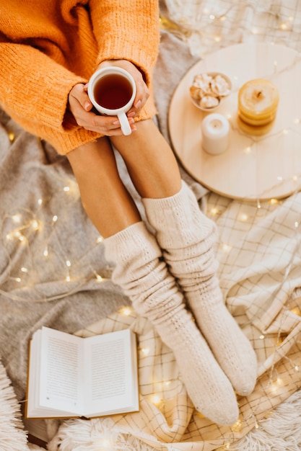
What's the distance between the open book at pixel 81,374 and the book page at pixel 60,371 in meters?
Approximately 0.05 meters.
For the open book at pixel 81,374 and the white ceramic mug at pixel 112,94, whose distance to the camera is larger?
I think the open book.
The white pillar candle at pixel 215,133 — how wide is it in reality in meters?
0.06 meters
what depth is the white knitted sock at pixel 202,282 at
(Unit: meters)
I'd say 1.43 meters.
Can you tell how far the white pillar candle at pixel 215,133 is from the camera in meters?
I'd estimate 1.52 meters.
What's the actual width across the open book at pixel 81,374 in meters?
That'd be about 0.24 meters.
